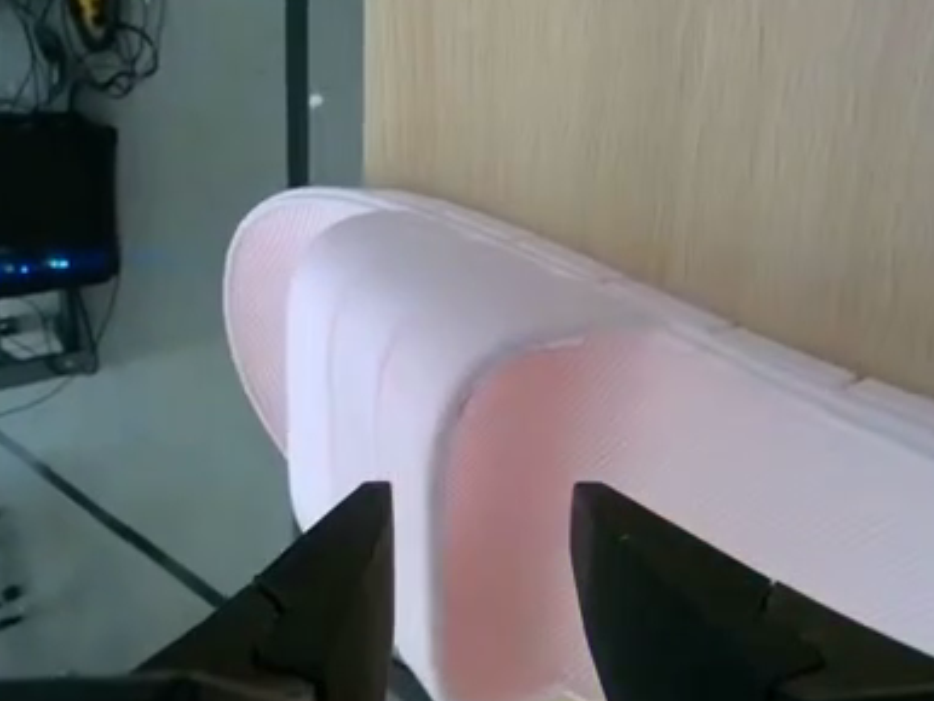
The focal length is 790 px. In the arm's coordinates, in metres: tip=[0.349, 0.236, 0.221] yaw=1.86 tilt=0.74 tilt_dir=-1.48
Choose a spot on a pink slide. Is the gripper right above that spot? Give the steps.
Pink slide: at (477, 373)
Spot straight below the gripper: (669, 418)
Offset right in the image ≈ -0.020 m
Offset up in the image ≈ 0.012 m
Image right, in the arm's axes = (cos(yaw), sin(yaw)) = (cos(1.86), sin(1.86)) = (-0.285, 0.958)
Image up, in the arm's axes = (-sin(yaw), cos(yaw)) = (-0.958, -0.285)
Move = offset right * image right + offset up * image up = -0.020 * (-0.285, 0.958) + 0.012 * (-0.958, -0.285) = (-0.006, -0.023) m
Target = tip + move = (0.349, 0.236) + (-0.006, -0.023) = (0.343, 0.213) m
Distance to move = sqrt((-0.006)^2 + (-0.023)^2) = 0.024 m
Lined up (within 0.02 m)? 0.024 >= 0.02, so no
